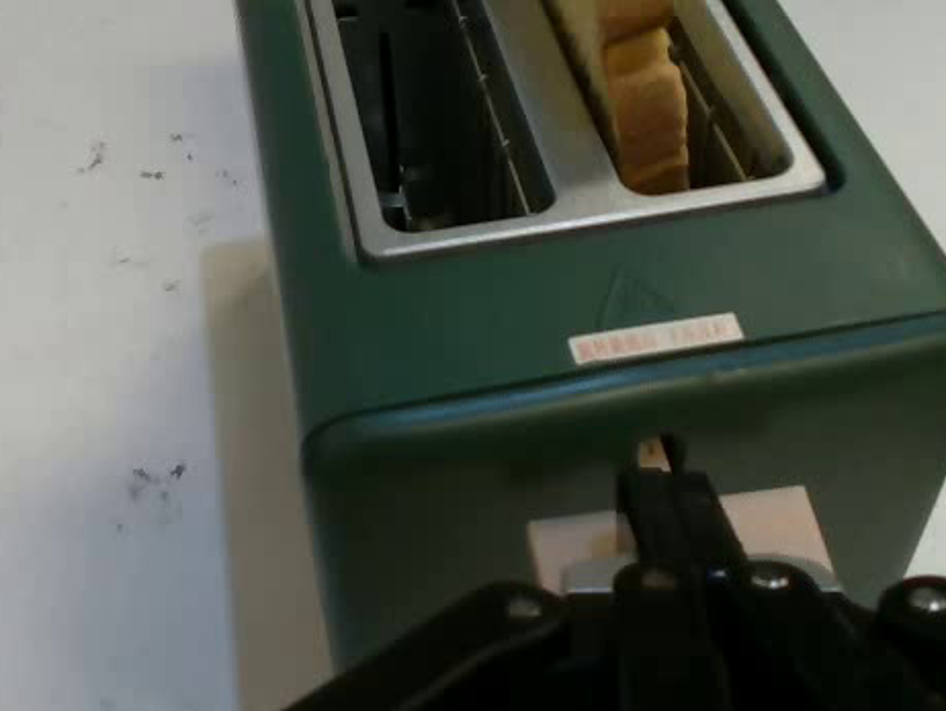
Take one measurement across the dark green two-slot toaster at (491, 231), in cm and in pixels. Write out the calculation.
Physical span ≈ 12.2 cm
Opposite edges: (277, 263), (889, 173)
Span in pixels = √((889 − 277)² + (263 − 173)²) = 619 px
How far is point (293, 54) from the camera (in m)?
0.288
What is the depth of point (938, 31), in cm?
54.3
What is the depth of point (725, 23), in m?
0.279
